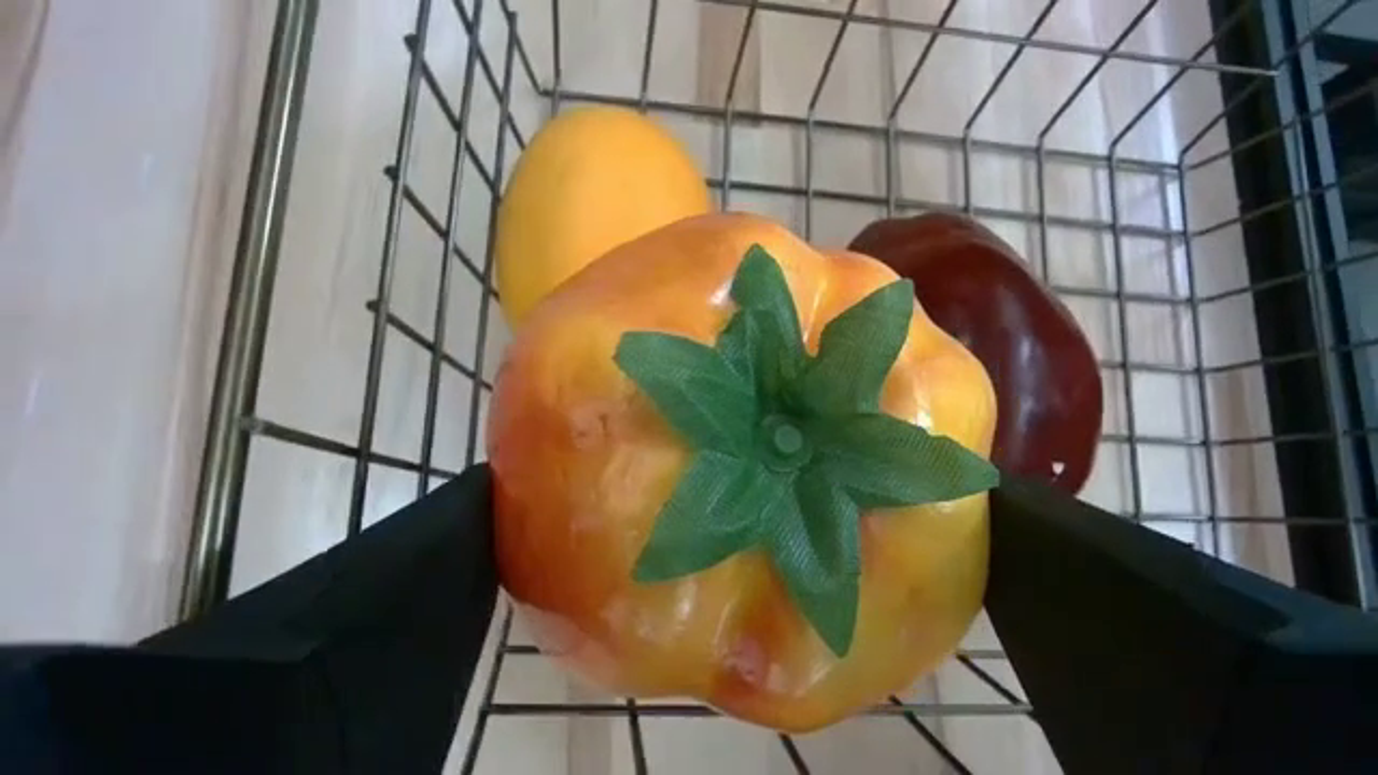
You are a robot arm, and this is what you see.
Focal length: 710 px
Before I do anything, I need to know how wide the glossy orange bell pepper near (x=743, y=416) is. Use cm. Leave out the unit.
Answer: 6.7
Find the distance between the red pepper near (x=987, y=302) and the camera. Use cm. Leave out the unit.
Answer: 15.9
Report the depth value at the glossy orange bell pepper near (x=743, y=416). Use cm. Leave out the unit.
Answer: 8.5
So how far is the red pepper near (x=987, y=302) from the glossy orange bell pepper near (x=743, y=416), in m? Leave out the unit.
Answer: 0.099
